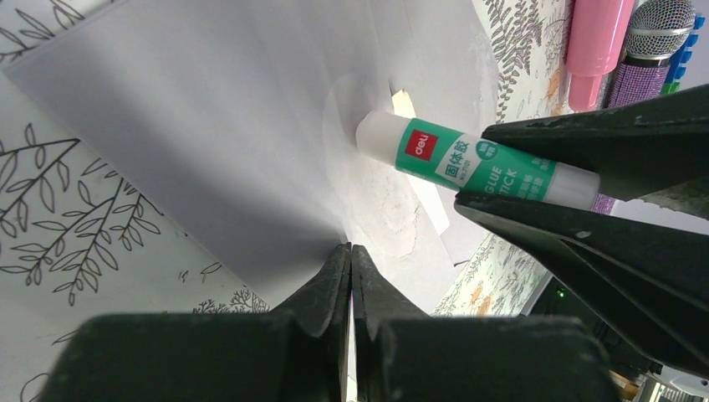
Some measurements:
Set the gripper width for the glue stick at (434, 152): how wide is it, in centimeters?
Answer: 1.7 centimeters
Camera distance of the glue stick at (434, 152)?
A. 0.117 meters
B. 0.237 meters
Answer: A
